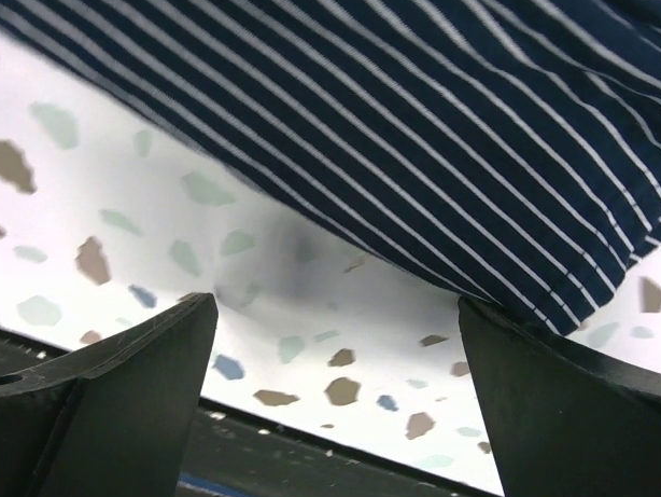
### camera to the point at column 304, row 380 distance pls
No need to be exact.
About 7 inches from the camera.

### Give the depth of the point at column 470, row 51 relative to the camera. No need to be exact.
The point at column 470, row 51 sits about 4 inches away.

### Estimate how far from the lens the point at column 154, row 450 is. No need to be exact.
4 inches.

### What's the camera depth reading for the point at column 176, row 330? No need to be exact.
Somewhere near 4 inches.

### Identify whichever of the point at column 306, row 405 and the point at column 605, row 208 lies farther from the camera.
I'd go with the point at column 306, row 405.

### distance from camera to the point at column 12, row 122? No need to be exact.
Maybe 5 inches.

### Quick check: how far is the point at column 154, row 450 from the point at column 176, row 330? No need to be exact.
Just about 1 inch.

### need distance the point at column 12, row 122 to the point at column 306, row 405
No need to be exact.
About 6 inches apart.

